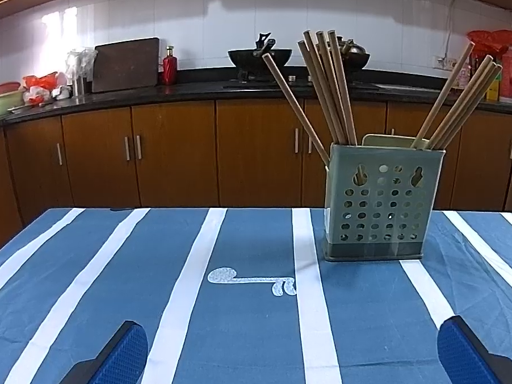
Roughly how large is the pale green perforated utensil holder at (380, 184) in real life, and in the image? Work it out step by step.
Real span ≈ 15.4 cm
Edges: (381, 259), (386, 135)
Span in pixels = √((386 − 381)² + (259 − 135)²) = 124 px
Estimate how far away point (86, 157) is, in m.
1.401
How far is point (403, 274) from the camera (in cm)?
39.6
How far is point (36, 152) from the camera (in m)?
1.349
